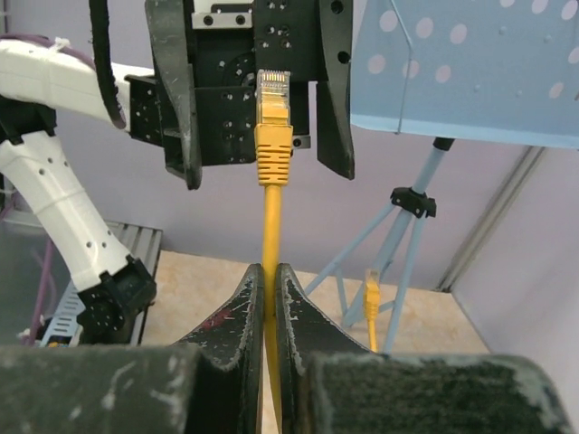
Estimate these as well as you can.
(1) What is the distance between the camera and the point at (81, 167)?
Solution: 742 millimeters
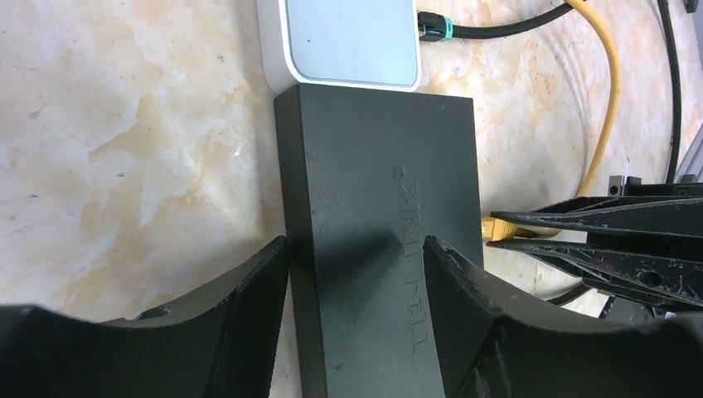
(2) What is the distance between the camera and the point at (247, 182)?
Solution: 145 millimeters
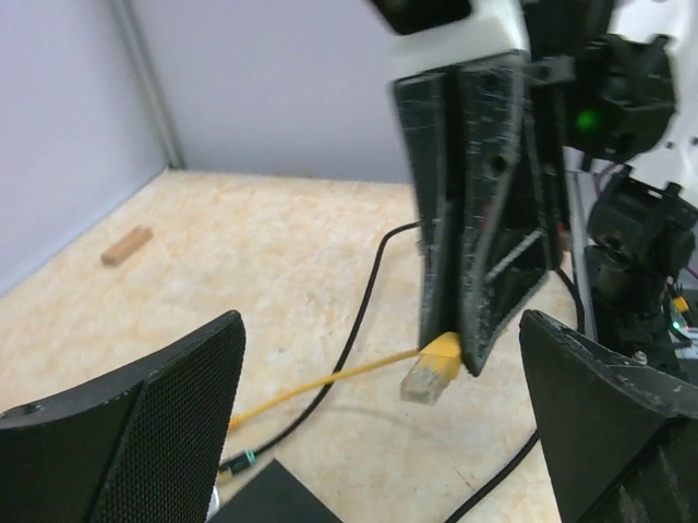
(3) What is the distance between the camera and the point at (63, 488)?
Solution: 68 millimeters
